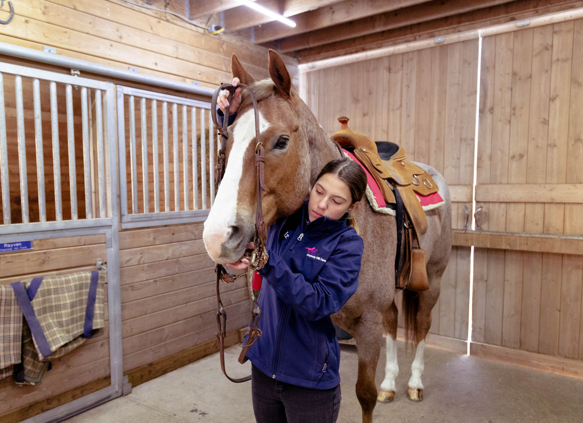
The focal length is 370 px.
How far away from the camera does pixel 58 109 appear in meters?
2.46

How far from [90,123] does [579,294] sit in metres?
3.37

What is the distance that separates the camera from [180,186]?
2936 mm

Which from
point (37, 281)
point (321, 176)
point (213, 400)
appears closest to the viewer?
point (321, 176)

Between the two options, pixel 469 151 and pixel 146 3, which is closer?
pixel 146 3

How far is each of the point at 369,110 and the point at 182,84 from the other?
1.64 m

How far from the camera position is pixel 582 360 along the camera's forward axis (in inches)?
100

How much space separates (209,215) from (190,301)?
2016 millimetres

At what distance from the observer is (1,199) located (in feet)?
8.95

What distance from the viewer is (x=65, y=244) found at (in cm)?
203

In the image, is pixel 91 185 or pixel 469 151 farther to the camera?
pixel 469 151

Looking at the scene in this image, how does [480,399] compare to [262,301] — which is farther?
[480,399]

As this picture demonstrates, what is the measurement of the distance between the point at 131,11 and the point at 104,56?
0.36 m

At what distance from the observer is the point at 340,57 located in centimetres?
343

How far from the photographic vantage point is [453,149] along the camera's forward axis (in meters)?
2.95

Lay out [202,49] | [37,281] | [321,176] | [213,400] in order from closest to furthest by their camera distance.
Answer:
[321,176] < [37,281] < [213,400] < [202,49]

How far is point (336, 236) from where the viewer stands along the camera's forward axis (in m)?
1.00

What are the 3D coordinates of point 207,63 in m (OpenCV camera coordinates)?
(-0.63, -1.12, 2.77)

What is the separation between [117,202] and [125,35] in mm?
1031

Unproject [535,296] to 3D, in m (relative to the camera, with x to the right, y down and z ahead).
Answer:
(1.77, 0.62, 2.68)

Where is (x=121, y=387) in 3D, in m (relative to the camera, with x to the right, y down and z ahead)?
(-1.05, 1.09, 2.28)

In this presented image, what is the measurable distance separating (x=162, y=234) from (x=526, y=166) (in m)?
2.63

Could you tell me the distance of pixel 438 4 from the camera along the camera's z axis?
2.65m
